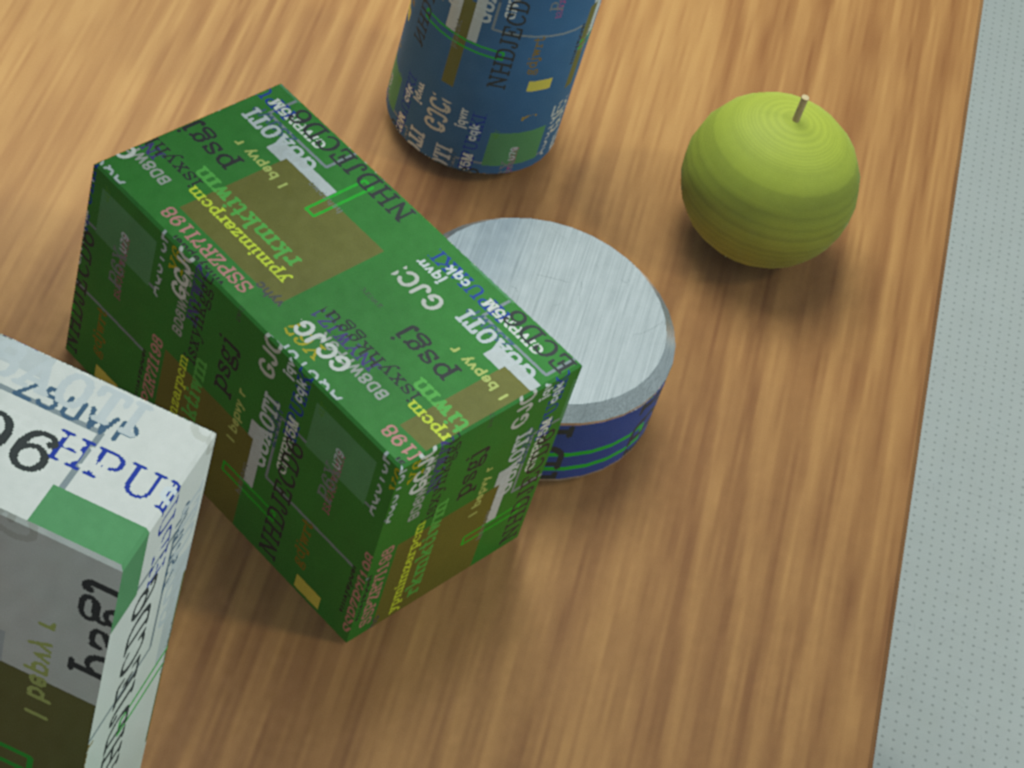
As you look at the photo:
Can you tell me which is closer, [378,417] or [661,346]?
[378,417]

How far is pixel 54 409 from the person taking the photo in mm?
492

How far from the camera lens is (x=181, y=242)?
682mm

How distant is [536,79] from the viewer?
0.81 metres

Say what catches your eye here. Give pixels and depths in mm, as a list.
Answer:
- box [318, 354]: 667 mm

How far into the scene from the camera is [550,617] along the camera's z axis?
727 millimetres

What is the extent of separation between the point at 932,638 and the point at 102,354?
4.415 feet

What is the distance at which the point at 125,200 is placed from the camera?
69.1 cm

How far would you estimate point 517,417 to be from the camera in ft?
2.23

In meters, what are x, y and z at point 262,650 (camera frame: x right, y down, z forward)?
(-0.069, 0.074, 0.696)

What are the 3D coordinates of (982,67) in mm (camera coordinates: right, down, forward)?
(471, -317, 2502)

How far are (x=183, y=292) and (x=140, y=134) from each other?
0.15m

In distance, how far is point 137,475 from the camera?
486 millimetres

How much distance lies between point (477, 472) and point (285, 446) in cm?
5.3

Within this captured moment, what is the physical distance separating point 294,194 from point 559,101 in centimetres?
15.2

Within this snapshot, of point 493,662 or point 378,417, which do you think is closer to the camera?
point 378,417

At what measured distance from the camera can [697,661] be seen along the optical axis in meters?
0.73

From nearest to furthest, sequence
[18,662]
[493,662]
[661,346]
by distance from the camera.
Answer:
1. [18,662]
2. [493,662]
3. [661,346]
